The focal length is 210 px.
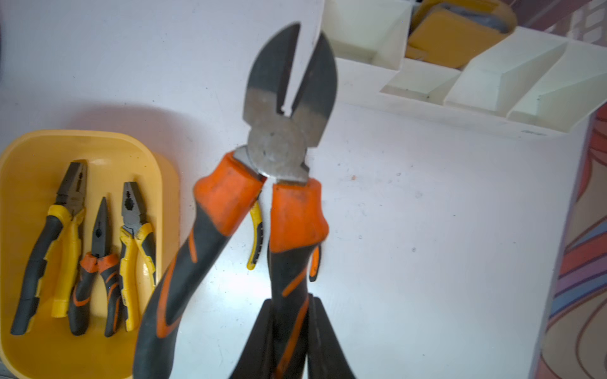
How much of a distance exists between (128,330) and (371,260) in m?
0.329

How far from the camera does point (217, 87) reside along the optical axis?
0.928 feet

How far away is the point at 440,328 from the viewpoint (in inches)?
12.14

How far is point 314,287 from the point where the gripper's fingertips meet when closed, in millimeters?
215

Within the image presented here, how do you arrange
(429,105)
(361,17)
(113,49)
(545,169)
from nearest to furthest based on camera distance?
(361,17)
(429,105)
(113,49)
(545,169)

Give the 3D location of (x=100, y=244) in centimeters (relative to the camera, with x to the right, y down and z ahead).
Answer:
(-24.5, 6.5, 26.7)

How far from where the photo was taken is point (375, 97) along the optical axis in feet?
0.851

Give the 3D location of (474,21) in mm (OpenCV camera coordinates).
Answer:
(154, -135, 182)

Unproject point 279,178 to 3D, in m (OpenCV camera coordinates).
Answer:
(-0.006, -0.004, 0.077)

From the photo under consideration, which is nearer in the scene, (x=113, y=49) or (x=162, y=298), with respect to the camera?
(x=162, y=298)

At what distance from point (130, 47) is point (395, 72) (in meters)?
0.327

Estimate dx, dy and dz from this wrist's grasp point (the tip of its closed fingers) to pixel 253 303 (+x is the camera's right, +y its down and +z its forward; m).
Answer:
(-0.058, 0.095, 0.196)

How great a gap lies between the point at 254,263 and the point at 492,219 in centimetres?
34.4

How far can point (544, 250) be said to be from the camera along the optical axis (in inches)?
12.41

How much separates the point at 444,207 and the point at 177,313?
34.0 centimetres

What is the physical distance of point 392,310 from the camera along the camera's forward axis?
0.993 ft

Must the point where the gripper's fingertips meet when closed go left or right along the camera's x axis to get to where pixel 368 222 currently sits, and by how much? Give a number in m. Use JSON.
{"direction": "right", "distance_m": 0.101}

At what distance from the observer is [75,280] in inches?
10.73

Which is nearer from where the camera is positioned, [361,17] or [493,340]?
[361,17]

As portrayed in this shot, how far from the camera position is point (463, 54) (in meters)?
0.214

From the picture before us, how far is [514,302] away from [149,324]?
461mm

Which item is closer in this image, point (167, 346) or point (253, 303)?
point (167, 346)

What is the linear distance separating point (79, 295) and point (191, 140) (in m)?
0.225

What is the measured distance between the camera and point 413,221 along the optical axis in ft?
0.984

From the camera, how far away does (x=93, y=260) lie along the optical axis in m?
0.265

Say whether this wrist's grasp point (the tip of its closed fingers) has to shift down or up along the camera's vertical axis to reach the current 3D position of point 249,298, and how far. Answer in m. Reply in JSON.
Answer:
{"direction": "down", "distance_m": 0.089}

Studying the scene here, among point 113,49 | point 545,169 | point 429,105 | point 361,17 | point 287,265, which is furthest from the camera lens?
point 545,169
